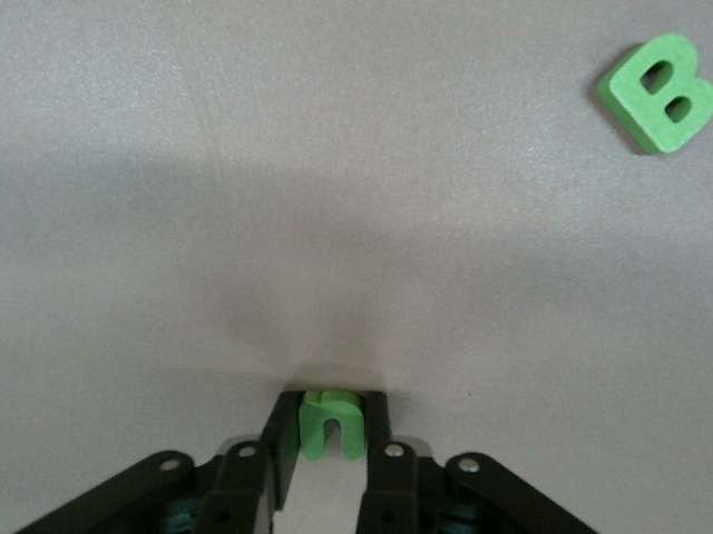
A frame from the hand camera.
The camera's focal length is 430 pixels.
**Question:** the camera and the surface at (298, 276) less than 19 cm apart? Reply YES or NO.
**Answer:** YES

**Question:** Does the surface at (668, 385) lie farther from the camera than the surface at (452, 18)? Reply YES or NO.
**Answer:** YES

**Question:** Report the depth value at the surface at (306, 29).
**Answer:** 12.9 cm

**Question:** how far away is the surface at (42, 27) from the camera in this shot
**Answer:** 12.9 cm

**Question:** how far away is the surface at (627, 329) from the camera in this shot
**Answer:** 14.9 cm

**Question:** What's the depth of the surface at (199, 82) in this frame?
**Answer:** 13.3 cm

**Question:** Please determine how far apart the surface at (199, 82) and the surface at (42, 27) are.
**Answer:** 4.9 cm

